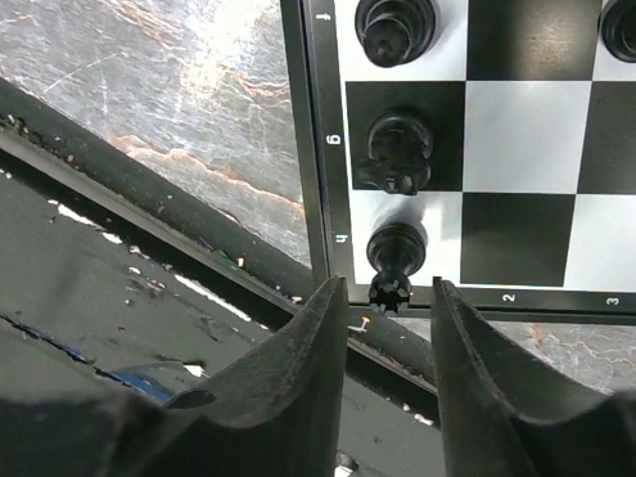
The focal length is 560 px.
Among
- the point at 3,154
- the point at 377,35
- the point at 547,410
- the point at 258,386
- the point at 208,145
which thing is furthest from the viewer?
the point at 3,154

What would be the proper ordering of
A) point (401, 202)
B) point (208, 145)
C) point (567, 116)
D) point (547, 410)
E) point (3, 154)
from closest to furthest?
point (547, 410), point (567, 116), point (401, 202), point (208, 145), point (3, 154)

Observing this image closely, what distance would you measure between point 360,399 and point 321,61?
0.137 metres

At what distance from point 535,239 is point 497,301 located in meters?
0.025

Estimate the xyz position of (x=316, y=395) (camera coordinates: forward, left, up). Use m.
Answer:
(0.095, 0.000, -0.026)

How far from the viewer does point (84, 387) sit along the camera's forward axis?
0.816ft

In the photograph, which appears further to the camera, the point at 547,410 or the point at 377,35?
the point at 377,35

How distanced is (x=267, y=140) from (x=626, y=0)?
0.355 feet

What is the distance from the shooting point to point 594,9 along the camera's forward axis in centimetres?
12.2

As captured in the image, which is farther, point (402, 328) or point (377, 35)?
point (402, 328)

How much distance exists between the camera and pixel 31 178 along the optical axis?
208 mm

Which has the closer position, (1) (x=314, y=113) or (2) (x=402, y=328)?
(1) (x=314, y=113)

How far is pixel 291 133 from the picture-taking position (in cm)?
17.5

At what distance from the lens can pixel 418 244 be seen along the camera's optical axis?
0.531 feet

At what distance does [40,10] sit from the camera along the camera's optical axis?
0.174 metres

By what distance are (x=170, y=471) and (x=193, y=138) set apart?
150 mm

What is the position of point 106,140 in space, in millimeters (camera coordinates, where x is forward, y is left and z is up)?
(191, 68, 32)

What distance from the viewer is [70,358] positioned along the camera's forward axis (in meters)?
0.241

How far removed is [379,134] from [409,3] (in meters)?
0.033

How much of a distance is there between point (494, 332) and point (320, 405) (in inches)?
1.34

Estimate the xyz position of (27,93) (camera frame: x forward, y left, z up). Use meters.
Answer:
(0.193, 0.093, 0.047)

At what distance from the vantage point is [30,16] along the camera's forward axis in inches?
6.91

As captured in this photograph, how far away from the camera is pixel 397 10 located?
12.3cm
